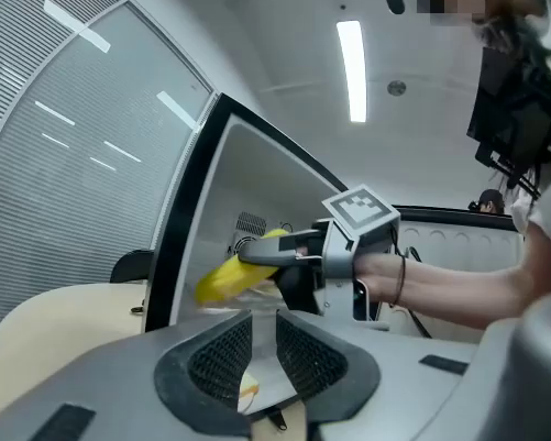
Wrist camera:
(1) Going by depth from the camera, is the point at <288, 356> the nearer one relative to the point at <276, 78>?
Solution: yes
(2) Taking 5 metres as the threshold, is the point at <289, 109> beyond it from the camera?
Solution: no
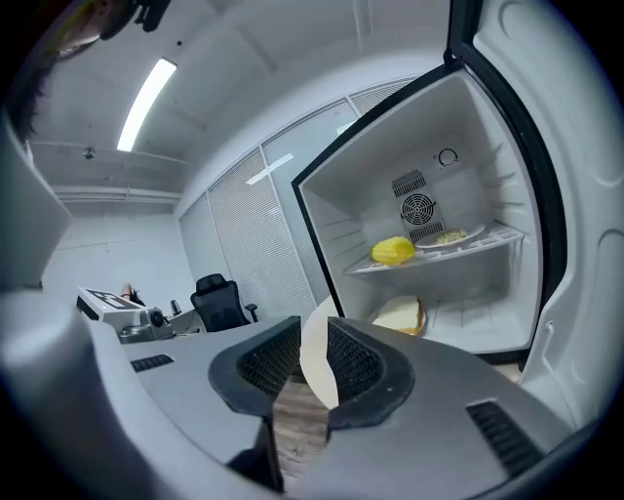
(3) Taking 0.9 metres as the threshold, is the point at <392, 209> beyond it from the camera?
Solution: no
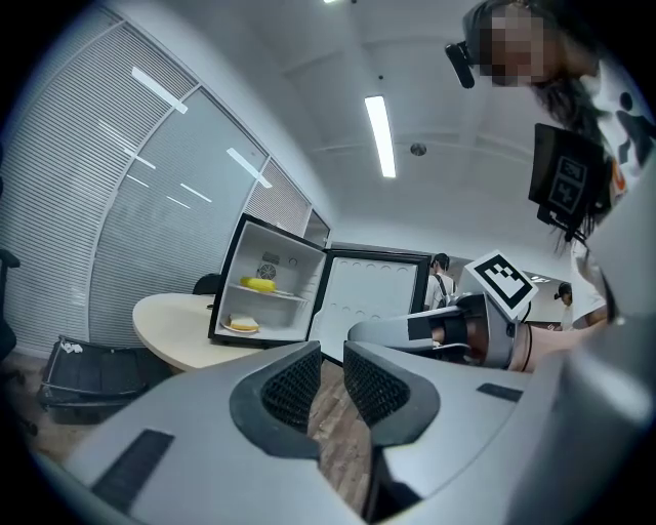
(4) Taking 0.1 metres as the threshold, is the point at <290, 372> beyond it from the camera?
Solution: no
